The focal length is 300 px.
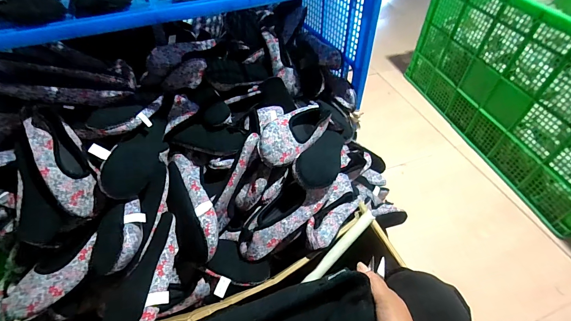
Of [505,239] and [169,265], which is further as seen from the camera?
[505,239]

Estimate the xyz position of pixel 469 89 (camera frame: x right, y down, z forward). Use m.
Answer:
(0.810, -0.313, 1.323)

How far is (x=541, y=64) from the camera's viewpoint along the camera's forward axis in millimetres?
1080

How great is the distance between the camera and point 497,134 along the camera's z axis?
3.974 ft

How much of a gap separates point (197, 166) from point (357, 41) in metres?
0.57

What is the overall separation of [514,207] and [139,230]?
3.954 feet

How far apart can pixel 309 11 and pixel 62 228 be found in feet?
3.13

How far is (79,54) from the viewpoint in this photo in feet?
2.74

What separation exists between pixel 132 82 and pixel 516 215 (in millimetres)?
1329

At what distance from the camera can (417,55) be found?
1652 mm

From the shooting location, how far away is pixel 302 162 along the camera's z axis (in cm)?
64.2

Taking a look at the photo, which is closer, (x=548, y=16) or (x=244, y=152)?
(x=244, y=152)

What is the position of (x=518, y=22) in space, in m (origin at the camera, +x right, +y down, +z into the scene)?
(0.882, -0.523, 1.135)

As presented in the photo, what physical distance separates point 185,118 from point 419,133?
1112 millimetres

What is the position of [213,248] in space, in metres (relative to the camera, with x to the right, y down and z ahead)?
(-0.137, 0.168, 0.567)

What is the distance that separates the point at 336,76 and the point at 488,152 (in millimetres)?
791

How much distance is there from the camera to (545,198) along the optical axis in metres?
1.06

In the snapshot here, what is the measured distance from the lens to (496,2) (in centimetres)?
116.9

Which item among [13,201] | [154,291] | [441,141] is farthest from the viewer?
[441,141]

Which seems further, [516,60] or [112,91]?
[516,60]

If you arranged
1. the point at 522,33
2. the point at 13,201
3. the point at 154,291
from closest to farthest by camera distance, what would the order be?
the point at 154,291
the point at 13,201
the point at 522,33

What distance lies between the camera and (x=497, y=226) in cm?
106.8

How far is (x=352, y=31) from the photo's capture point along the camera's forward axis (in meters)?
0.86
